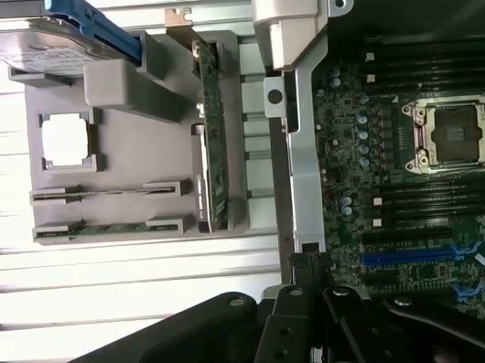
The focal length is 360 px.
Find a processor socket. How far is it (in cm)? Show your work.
Location: (454, 127)
Opposite edges: (452, 96), (456, 172)
Size in the image = sqrt((456 - 452)^2 + (172 - 96)^2) = 76 px
Actual size ≈ 7.5 cm
Depth = focal length * actual size / size in the image = 360 * 7.5 / 76 = 35.5 cm
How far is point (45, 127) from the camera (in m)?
0.35
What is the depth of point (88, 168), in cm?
35.1
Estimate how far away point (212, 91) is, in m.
0.31
